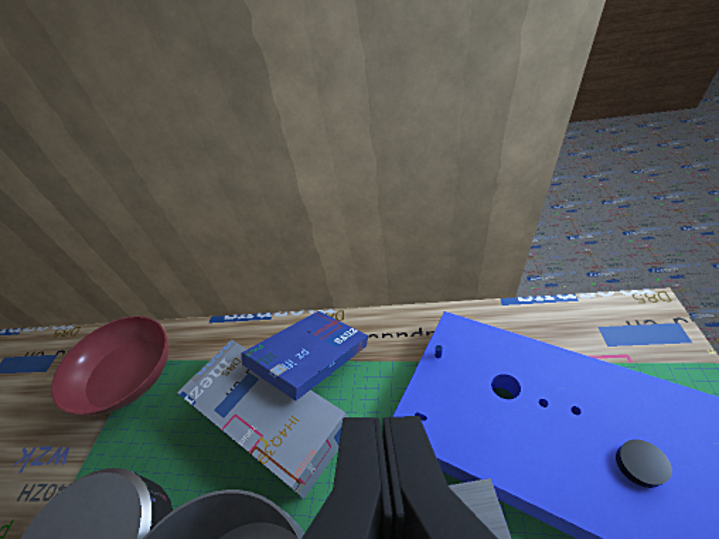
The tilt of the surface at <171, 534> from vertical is 3°.
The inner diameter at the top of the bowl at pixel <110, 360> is 94 millimeters.
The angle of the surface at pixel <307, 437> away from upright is 90°.
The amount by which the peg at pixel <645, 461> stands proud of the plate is 7 millimeters.
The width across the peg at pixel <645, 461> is 25 millimeters.
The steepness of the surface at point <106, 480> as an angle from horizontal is 2°.
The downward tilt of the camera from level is 44°.
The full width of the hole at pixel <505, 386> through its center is 20 millimeters.
